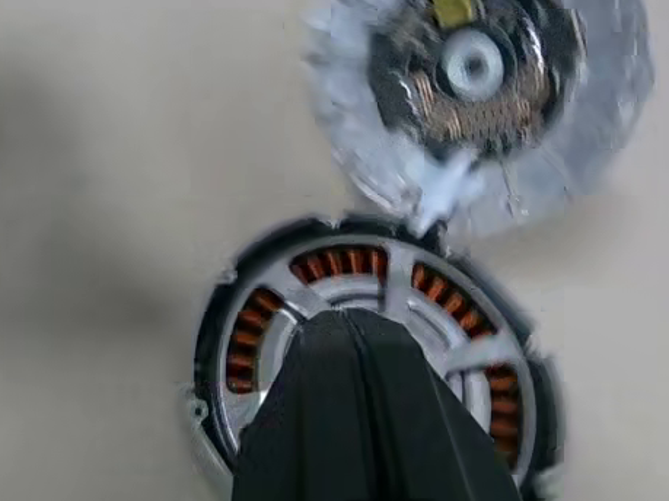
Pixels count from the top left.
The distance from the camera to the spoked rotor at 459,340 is 14.2 cm.
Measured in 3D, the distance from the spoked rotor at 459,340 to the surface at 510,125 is 6.0 cm.
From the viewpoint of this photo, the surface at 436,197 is 15.7 cm away.
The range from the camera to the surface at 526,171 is 16.1 cm.
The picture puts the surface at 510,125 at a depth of 16.0 cm.
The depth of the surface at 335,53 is 15.6 cm.
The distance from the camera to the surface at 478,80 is 15.9 cm.
